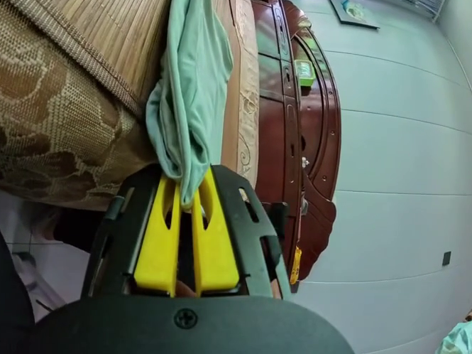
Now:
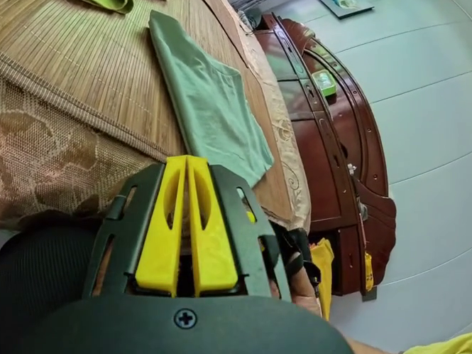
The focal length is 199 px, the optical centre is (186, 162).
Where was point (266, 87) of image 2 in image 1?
[245, 54]
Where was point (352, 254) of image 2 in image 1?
[284, 245]
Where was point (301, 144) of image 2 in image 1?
[262, 122]
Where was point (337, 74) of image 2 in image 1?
[319, 72]
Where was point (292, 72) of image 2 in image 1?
[276, 51]
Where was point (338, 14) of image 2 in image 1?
[341, 18]
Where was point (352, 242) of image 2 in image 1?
[286, 233]
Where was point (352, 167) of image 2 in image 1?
[305, 161]
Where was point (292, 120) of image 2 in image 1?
[261, 96]
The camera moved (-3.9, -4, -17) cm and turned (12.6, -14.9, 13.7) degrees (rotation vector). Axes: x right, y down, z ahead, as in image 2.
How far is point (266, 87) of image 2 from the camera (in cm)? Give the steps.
Match in image 1: (245, 54)
Lens distortion: too large to triangulate
Estimated depth ≈ 204.4 cm
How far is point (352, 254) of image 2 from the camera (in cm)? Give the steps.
Match in image 1: (284, 245)
Lens distortion: too large to triangulate
Estimated depth ≈ 133.9 cm
